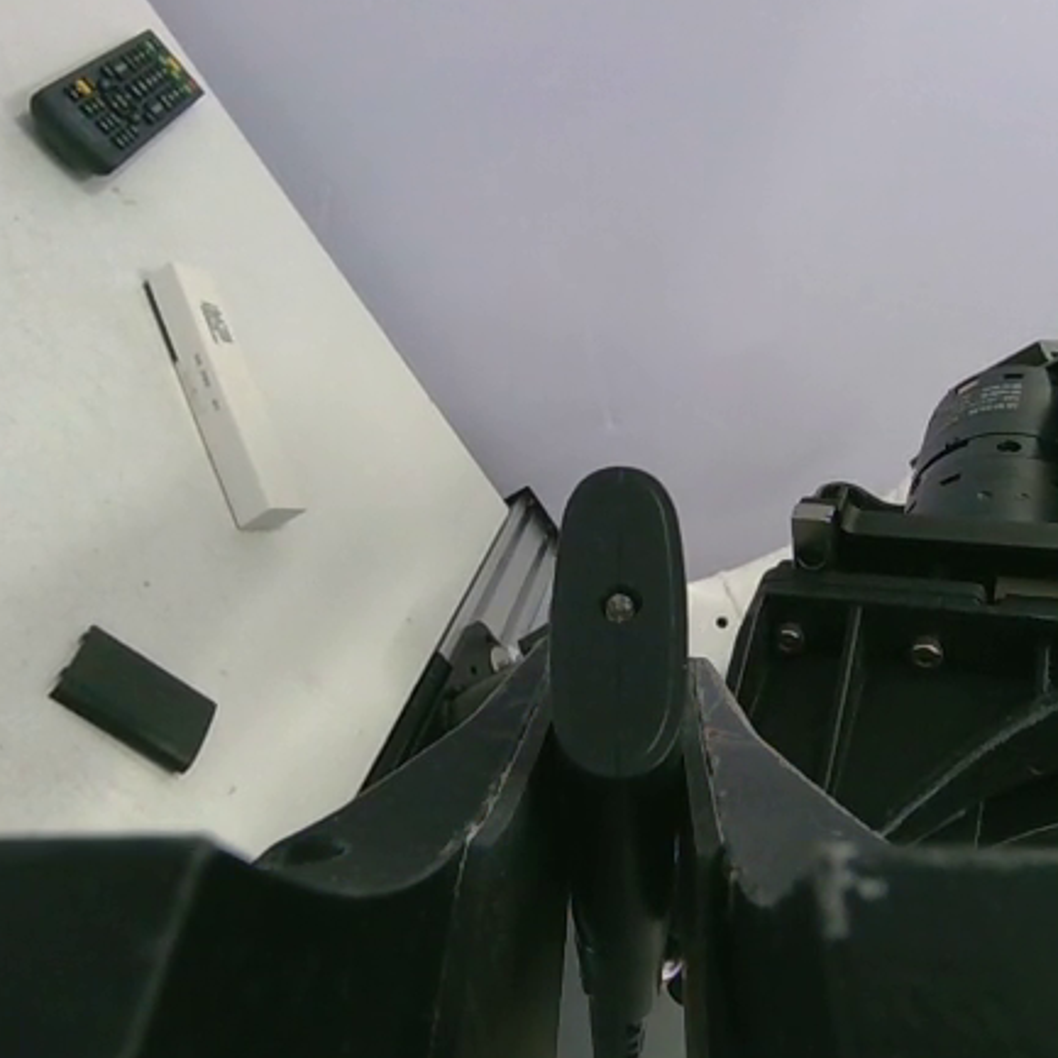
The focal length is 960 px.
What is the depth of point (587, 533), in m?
0.104
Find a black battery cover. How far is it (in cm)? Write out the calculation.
Location: (133, 697)
Edges: (72, 661), (200, 742)
Span in pixels = √((200 - 72)² + (742 - 661)²) = 151 px
Real span ≈ 6.0 cm
Distance = focal length · real span / span in pixels = 960 · 6.0 / 151 = 38.1 cm
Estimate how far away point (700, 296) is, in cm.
76.1
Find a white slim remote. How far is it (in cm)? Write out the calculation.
Location: (226, 397)
Edges: (166, 265), (276, 523)
Span in pixels = √((276 - 166)² + (523 - 265)²) = 280 px
Real span ≈ 15.4 cm
Distance = focal length · real span / span in pixels = 960 · 15.4 / 280 = 52.8 cm
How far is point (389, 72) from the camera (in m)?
0.697
